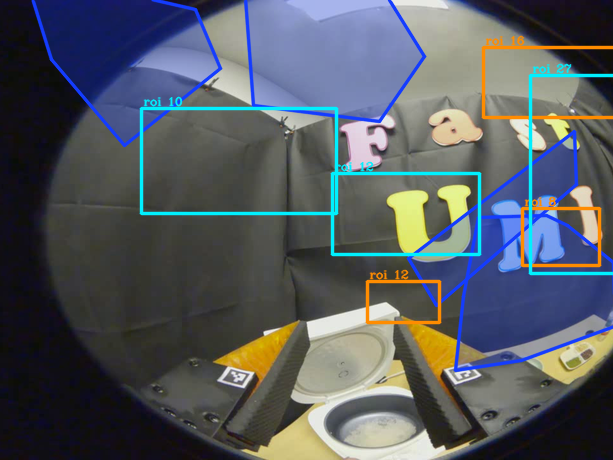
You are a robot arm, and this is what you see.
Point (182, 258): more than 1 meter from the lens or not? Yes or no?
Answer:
No
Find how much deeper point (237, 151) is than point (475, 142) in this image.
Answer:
Roughly 0.360 meters
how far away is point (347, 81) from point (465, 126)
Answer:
Roughly 2.123 meters
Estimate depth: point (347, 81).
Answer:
Roughly 1.952 meters
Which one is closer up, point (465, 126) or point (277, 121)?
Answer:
Point (465, 126)
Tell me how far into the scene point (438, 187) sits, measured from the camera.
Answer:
Roughly 0.712 meters
